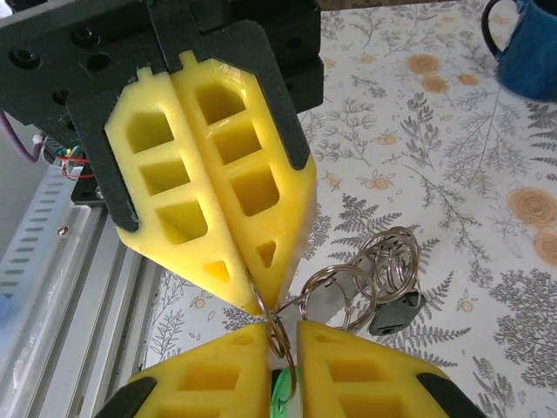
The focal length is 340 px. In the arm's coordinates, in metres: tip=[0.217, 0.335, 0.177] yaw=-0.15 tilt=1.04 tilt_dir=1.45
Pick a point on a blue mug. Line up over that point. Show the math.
Blue mug: pixel (531, 52)
Spot straight below the gripper: (298, 399)
Offset right in the image ≈ 0.240 m
Offset up in the image ≈ 0.283 m
Image right, in the arm's axes = (cos(yaw), sin(yaw)) = (cos(-0.15), sin(-0.15)) = (0.989, -0.149)
Image up, in the arm's axes = (-sin(yaw), cos(yaw)) = (0.149, 0.989)
Move = offset right * image right + offset up * image up = 0.240 * (0.989, -0.149) + 0.283 * (0.149, 0.989) = (0.280, 0.244) m
Target = tip + move = (0.217, 0.335) + (0.280, 0.244) = (0.497, 0.579) m
Distance to move = sqrt(0.280^2 + 0.244^2) = 0.371 m
Lined up before the move (within 0.02 m)? 0.371 >= 0.02, so no
